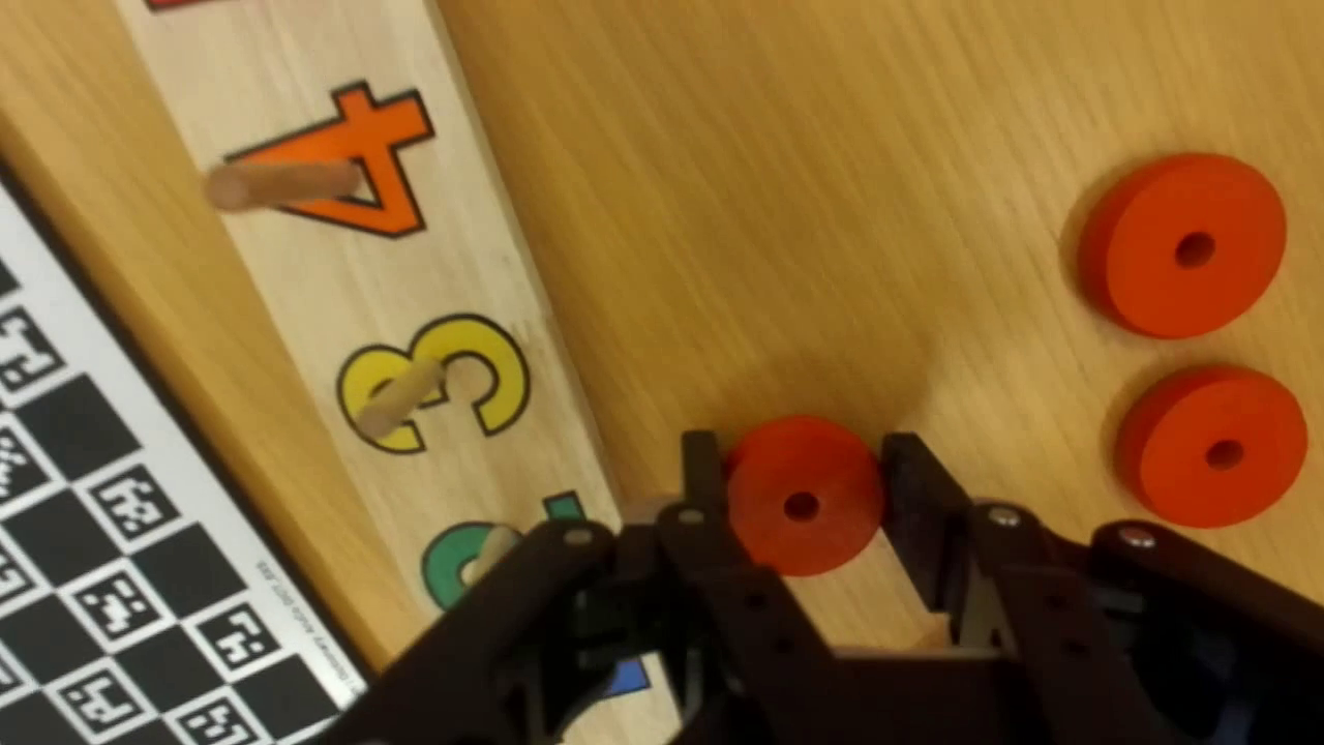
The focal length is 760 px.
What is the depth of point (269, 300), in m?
0.154
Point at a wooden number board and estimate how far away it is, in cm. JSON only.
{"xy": [296, 79], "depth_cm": 13.9}
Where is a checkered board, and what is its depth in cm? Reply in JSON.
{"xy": [172, 648], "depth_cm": 18.5}
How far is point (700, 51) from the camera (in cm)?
14.6
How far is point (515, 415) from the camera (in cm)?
16.2
